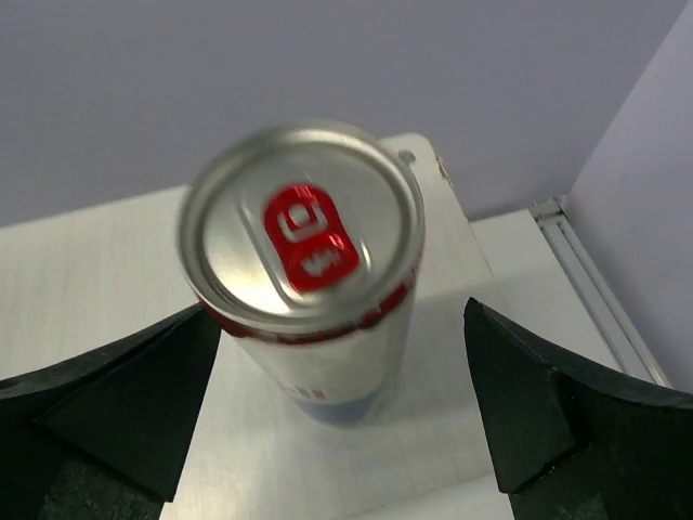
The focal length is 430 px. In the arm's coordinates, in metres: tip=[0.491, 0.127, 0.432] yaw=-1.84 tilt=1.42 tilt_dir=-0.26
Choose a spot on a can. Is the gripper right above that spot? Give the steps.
Can: pixel (301, 221)
Going straight down, the gripper lands at: (340, 311)
Error right in the picture ≈ 0.000 m
Error up in the picture ≈ -0.009 m (as if seen from straight overhead; perspective puts the point's pixel above the landing spot)
Picture right, in the arm's axes = (cos(yaw), sin(yaw)) = (cos(-1.84), sin(-1.84)) = (-0.266, -0.964)
Picture up, in the arm's axes = (-sin(yaw), cos(yaw)) = (0.964, -0.266)
Move = error right × picture right + error up × picture up = 0.000 × (-0.266, -0.964) + (-0.009) × (0.964, -0.266) = (-0.009, 0.002) m
Target = tip + move = (0.491, 0.127) + (-0.009, 0.002) = (0.482, 0.129) m
Distance to move = √((-0.009)² + 0.002²) = 0.009 m
Lined up (within 0.02 m)? 0.009 < 0.02, so yes
